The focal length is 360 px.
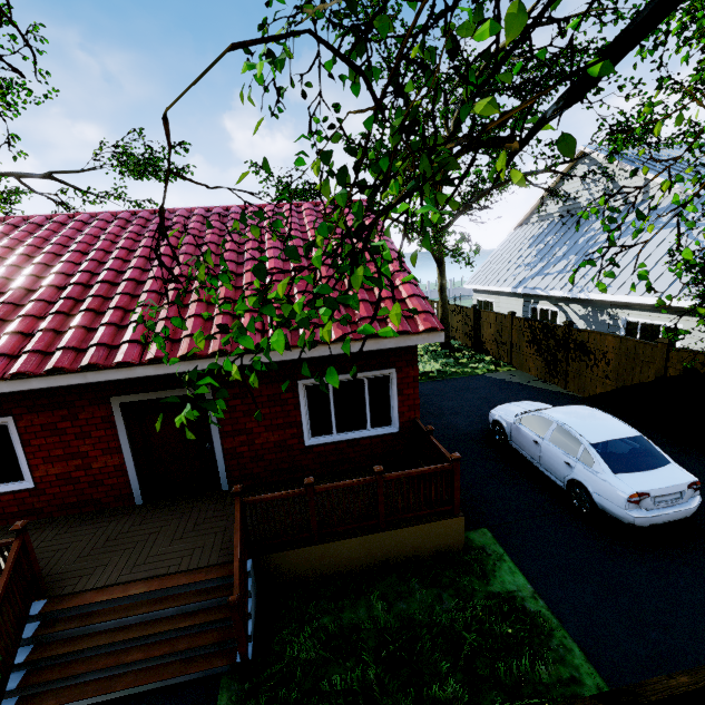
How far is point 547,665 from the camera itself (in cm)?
445

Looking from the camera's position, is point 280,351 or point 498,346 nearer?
point 280,351

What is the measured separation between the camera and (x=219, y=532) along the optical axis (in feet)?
19.8

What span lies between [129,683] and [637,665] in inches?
248

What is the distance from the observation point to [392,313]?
6.30ft

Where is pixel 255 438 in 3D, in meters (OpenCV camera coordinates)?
(-1.95, 1.73, 7.17)

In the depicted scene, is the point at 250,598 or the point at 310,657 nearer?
the point at 310,657

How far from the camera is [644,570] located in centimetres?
561

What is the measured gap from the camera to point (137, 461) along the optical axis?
688 cm

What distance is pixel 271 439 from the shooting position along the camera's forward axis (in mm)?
7230

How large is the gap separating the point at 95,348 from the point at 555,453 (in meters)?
8.92

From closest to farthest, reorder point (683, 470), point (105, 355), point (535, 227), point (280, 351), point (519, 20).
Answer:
point (519, 20) → point (280, 351) → point (105, 355) → point (683, 470) → point (535, 227)

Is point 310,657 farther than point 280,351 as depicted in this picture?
Yes

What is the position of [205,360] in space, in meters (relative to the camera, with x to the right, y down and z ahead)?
(-2.50, 0.13, 6.06)

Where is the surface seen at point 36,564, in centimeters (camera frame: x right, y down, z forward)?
(-443, 296, 499)

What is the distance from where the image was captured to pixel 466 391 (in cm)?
1365

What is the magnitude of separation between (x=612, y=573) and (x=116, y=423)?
28.8 feet

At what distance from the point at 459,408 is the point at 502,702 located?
853 cm

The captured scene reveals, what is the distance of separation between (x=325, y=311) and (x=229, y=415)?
5.41 m

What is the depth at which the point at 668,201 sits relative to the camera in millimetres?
13244

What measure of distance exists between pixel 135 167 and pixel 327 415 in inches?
986

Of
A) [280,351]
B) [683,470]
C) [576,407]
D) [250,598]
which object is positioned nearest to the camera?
[280,351]

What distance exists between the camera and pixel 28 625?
4.84m
